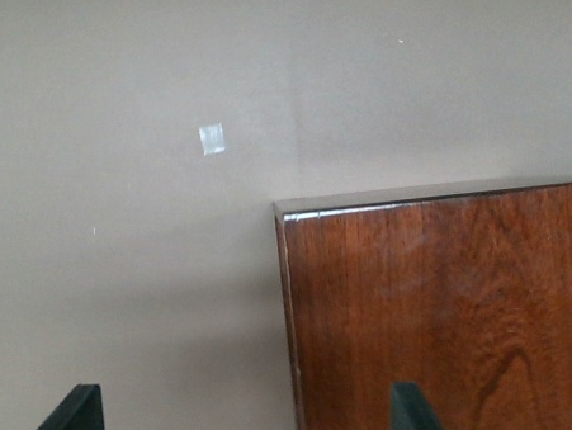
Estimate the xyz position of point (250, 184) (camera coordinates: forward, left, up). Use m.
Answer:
(0.548, 0.040, 0.033)

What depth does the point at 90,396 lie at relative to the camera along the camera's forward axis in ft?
0.452

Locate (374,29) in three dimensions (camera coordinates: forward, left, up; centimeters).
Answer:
(54.8, -9.6, 20.1)

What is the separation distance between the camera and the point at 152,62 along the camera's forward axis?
1.751 ft

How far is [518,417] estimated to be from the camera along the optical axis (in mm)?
355

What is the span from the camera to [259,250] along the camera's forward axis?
0.552 metres

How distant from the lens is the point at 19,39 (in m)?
0.523

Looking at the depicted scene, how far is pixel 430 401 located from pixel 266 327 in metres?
0.244

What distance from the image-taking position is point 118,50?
530 millimetres

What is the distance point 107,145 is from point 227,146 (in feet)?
0.437

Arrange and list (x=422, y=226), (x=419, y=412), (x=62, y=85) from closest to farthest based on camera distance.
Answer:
(x=419, y=412)
(x=422, y=226)
(x=62, y=85)

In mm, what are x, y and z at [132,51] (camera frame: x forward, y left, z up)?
(531, 167, 178)

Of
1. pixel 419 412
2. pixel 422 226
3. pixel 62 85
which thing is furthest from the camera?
pixel 62 85

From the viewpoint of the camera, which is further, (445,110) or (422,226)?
(445,110)

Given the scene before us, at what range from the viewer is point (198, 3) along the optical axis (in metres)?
0.534

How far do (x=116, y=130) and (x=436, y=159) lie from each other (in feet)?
1.172

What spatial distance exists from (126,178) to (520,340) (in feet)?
1.349

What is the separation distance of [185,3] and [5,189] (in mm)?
286

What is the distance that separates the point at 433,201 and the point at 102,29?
15.82 inches

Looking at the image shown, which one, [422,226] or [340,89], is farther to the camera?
[340,89]

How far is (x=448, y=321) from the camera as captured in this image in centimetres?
34.4

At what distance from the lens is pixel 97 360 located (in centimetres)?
54.6
